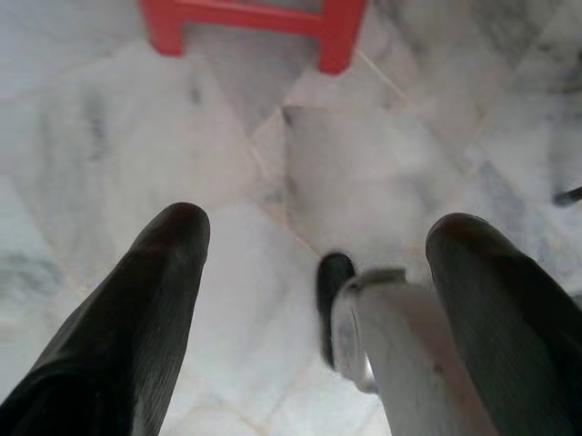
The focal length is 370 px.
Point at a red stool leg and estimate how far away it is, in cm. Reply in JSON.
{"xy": [342, 14], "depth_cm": 48.9}
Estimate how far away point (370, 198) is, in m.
0.65
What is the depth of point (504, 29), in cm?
69.0
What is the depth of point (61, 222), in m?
0.61
